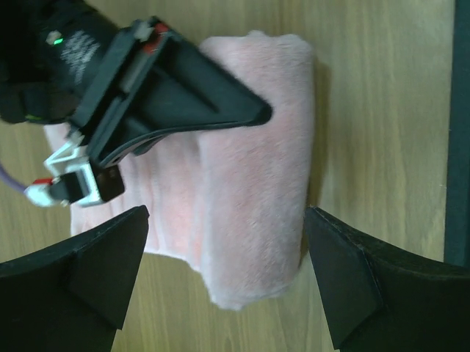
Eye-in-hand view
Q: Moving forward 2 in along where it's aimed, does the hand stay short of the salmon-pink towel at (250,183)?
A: no
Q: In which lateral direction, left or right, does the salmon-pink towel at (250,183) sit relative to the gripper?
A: right
